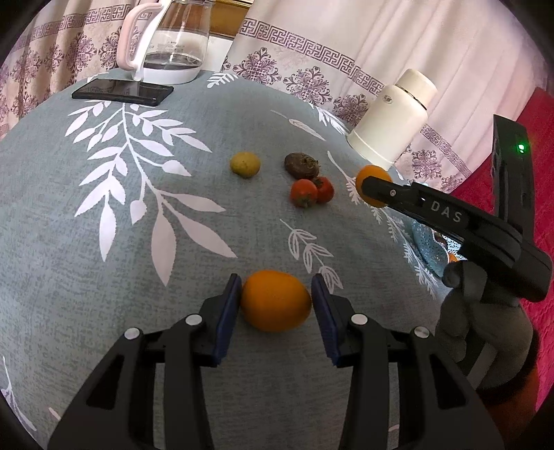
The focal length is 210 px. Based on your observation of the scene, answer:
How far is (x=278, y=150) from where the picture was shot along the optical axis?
10.33 inches

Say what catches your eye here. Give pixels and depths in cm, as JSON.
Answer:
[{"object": "grey leaf-print tablecloth", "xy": [103, 242], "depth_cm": 10.3}, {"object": "brown fruit", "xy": [301, 165], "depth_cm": 23.2}, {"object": "orange", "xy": [276, 300], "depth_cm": 10.2}, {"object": "small yellow fruit", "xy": [244, 164], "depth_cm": 19.2}]

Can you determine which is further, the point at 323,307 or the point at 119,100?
the point at 119,100

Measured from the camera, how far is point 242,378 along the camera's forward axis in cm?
9.2

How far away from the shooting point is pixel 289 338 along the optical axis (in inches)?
4.70

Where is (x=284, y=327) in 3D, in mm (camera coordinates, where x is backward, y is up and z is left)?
(-104, -54, -5)

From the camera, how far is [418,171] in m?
0.73

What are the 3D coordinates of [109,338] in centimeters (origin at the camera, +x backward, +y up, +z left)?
(-7.4, -5.8, 8.6)

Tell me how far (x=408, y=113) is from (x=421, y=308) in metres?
0.37

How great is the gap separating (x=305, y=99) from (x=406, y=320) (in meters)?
0.60

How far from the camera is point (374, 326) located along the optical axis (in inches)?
2.69

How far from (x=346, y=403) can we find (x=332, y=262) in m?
0.12

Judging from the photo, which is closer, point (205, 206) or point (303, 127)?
point (205, 206)

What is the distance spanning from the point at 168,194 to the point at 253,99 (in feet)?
0.99

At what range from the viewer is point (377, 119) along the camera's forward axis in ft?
1.21

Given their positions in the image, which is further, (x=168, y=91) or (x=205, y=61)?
(x=205, y=61)

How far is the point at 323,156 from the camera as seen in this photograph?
306 mm

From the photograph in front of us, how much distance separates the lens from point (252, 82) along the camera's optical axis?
1.418 feet
